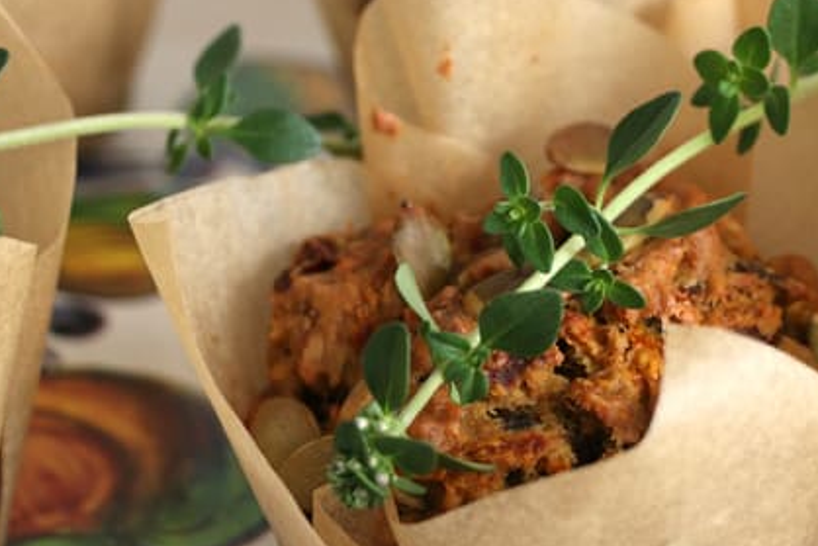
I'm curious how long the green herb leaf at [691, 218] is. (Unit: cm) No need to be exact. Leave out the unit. 1
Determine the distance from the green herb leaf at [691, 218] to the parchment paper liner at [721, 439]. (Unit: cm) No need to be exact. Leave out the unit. 3
